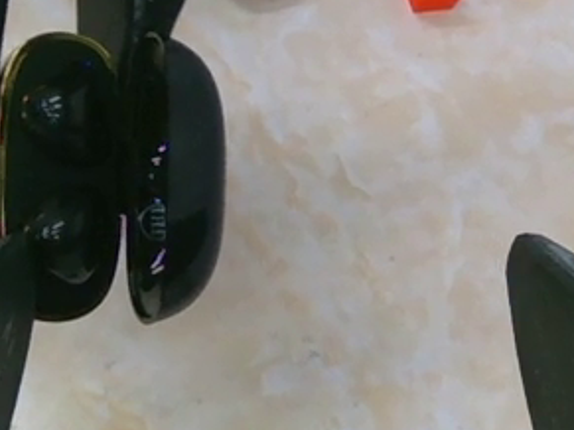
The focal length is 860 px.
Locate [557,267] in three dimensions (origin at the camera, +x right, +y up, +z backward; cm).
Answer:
(4.0, -0.7, -12.6)

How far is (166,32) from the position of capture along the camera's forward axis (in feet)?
0.55

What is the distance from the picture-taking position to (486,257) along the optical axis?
42.3 centimetres

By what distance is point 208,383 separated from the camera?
37.4 centimetres

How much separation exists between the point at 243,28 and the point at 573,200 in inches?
7.62

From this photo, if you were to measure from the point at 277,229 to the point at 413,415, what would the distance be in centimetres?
10.3

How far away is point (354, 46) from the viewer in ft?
1.47

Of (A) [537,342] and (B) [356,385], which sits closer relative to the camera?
(A) [537,342]

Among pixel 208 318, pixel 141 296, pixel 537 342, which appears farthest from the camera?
pixel 208 318

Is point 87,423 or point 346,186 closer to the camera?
point 87,423

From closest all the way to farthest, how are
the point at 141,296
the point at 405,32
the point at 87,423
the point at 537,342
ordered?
the point at 537,342
the point at 141,296
the point at 87,423
the point at 405,32

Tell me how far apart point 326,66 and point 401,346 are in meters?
0.15

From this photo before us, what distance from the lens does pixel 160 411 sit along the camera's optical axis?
0.37 m

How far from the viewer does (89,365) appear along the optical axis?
36.6cm

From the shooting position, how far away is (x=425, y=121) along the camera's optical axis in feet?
1.45

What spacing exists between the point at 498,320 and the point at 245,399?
0.419 ft

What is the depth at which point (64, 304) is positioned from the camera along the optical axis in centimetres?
15.7

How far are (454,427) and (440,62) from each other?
7.44 inches

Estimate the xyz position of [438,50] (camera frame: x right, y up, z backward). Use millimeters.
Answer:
(83, 90, -458)

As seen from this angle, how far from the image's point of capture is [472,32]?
467 millimetres

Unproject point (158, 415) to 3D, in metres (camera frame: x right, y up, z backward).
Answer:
(-0.053, -0.083, -0.366)

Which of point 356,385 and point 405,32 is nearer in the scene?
point 356,385

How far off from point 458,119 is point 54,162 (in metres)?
0.33
